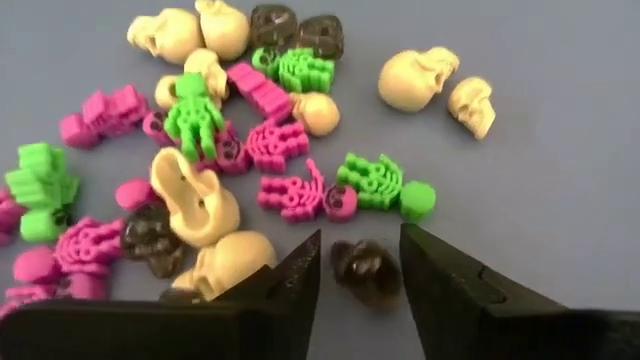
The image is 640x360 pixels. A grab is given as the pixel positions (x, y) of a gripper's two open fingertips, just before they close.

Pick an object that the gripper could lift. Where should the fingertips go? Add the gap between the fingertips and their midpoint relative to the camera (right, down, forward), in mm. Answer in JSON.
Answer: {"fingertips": [[359, 74], [515, 113]], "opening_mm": 64, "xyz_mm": [46, -37, 132]}

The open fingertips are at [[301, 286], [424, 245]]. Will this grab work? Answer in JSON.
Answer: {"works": true}

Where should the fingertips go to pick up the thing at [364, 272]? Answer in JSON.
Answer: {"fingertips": [[307, 278], [422, 269]]}

